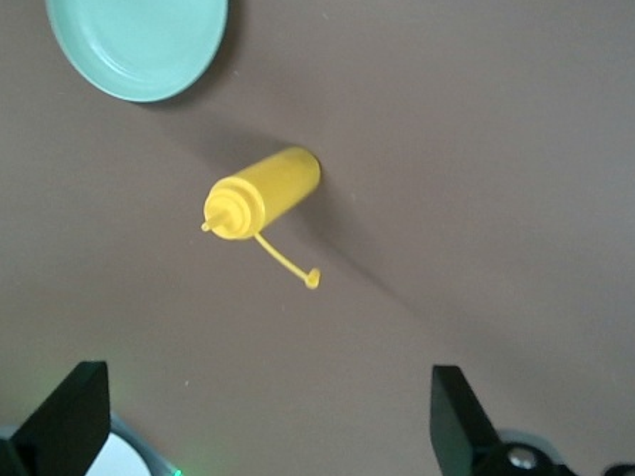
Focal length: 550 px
vertical gripper-frame offset to the yellow squeeze bottle (inches)?
0.6 inches up
How far must the arm move sideways so the gripper is aligned with the yellow squeeze bottle (inches)?
1.1 inches left
tcp to the yellow squeeze bottle along the approach axis, how far
(Unit: inches)
about 9.5 inches
